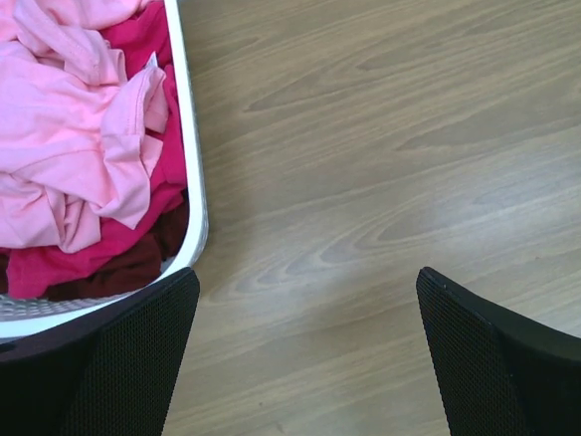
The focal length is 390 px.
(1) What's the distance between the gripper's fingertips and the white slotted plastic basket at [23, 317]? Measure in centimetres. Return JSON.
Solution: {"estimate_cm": 27.6}
